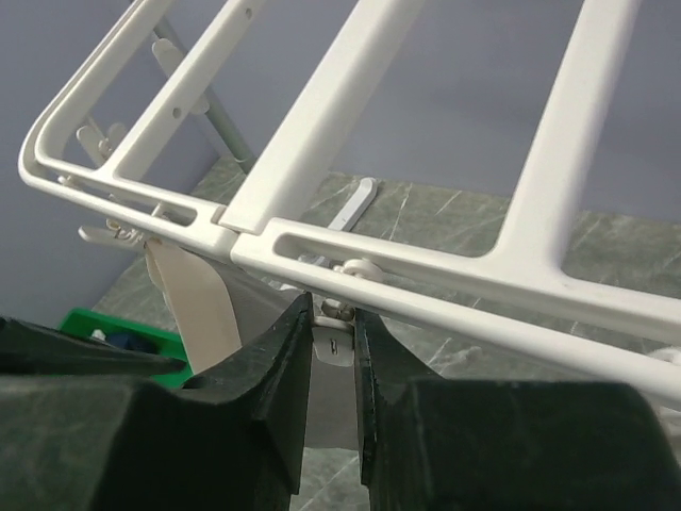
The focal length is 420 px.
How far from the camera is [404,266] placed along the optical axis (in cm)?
11.6

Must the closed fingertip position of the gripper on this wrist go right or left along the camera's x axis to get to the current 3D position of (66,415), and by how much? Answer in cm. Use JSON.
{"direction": "left", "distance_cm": 1.7}

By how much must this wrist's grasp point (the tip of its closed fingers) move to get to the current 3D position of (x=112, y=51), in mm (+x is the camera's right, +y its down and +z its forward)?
(-137, -140, 101)

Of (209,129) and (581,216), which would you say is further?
(209,129)

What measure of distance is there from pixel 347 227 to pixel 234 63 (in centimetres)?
35.9

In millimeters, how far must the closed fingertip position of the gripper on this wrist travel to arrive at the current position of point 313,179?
46

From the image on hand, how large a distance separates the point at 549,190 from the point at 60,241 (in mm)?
930

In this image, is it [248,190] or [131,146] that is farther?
[131,146]

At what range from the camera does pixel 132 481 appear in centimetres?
3.0

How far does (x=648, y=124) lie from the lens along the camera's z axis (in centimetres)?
46.7

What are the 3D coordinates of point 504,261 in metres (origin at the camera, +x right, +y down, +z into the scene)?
(0.041, 0.002, 0.110)

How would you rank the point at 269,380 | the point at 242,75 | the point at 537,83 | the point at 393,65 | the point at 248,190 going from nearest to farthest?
1. the point at 269,380
2. the point at 248,190
3. the point at 537,83
4. the point at 393,65
5. the point at 242,75

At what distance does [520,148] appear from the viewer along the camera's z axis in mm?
582

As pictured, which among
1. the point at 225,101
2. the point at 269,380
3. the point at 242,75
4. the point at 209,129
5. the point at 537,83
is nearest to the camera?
the point at 269,380

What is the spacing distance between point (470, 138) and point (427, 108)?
7.8cm

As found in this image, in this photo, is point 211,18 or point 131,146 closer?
point 131,146

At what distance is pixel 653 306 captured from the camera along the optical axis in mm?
89

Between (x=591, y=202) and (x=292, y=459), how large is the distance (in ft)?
2.063

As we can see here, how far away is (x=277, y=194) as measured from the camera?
0.468 feet

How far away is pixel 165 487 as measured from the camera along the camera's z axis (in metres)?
0.035

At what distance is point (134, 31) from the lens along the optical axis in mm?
255

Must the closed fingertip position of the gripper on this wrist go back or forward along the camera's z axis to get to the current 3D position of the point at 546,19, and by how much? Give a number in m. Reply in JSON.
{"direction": "forward", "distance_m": 0.285}

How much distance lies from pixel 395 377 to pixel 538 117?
0.545 m

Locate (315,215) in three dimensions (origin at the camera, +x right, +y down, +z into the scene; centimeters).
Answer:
(-6.2, -7.1, 79.3)

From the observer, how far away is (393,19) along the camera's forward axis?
174 millimetres

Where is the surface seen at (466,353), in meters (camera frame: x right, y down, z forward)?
(0.152, 0.130, 0.539)

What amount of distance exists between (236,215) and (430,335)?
470 millimetres
